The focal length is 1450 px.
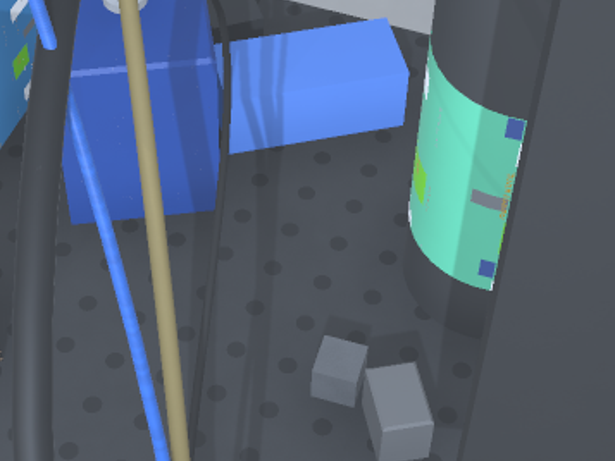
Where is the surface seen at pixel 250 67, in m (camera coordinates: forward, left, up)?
(0.756, 0.030, 0.085)

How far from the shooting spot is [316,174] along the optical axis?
0.765 meters

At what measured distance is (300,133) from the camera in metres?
0.774

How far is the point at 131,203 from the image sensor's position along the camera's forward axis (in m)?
0.732

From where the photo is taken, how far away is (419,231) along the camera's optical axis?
68.0 centimetres

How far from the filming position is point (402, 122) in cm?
78.7

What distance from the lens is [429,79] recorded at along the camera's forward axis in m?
0.615

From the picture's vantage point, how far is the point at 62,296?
0.711 m

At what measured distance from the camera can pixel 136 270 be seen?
72.3 centimetres

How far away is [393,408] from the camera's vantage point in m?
0.641
